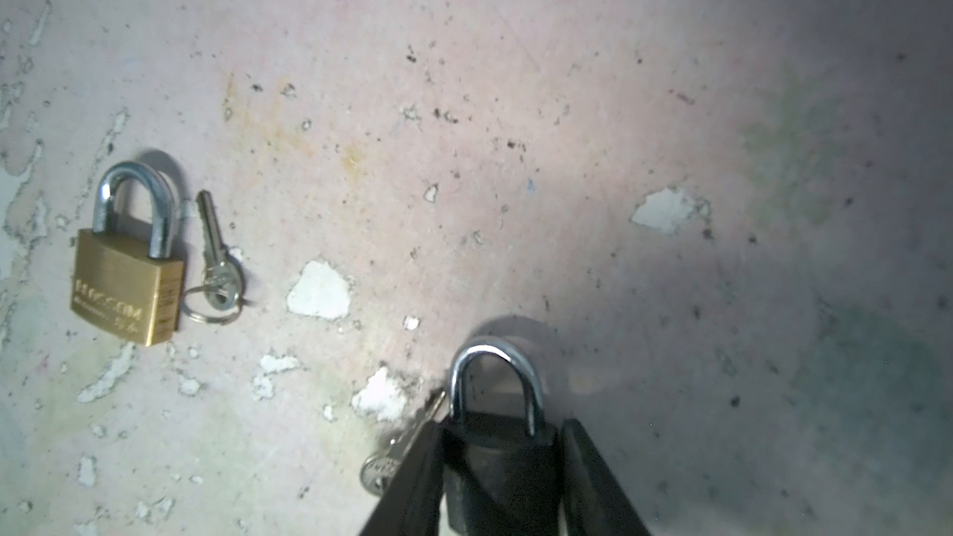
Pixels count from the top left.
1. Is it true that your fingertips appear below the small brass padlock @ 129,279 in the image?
Yes.
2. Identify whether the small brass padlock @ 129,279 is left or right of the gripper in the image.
With the gripper as reference, the small brass padlock @ 129,279 sits to the left.
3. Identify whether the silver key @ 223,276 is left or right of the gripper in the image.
With the gripper as reference, the silver key @ 223,276 sits to the left.
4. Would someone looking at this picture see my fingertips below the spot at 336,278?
Yes.
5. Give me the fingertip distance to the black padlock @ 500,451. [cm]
Distance from the claw tips to the black padlock @ 500,451 is estimated at 0.9 cm.
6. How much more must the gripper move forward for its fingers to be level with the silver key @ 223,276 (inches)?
The axial distance from the jaws to the silver key @ 223,276 is 1.4 in.
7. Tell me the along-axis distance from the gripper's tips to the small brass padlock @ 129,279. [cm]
In the pointing direction, the distance still to close between the jaws and the small brass padlock @ 129,279 is 3.4 cm.
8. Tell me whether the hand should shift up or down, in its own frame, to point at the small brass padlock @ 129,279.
In the gripper's frame, pointing straight at the small brass padlock @ 129,279 requires the gripper to move up.
